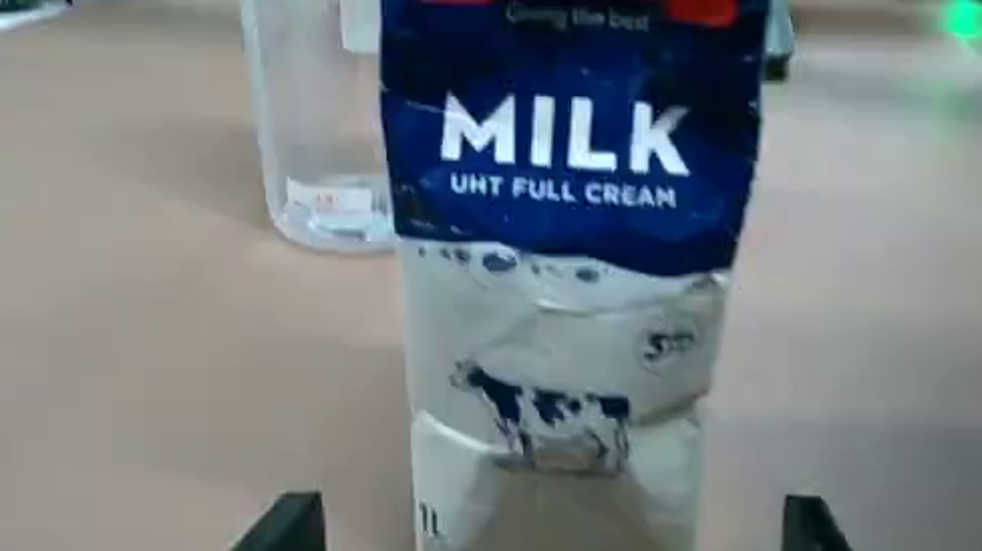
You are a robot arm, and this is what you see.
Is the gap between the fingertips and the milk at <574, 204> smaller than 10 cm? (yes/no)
Yes.
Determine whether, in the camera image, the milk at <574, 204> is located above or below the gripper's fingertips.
Above.
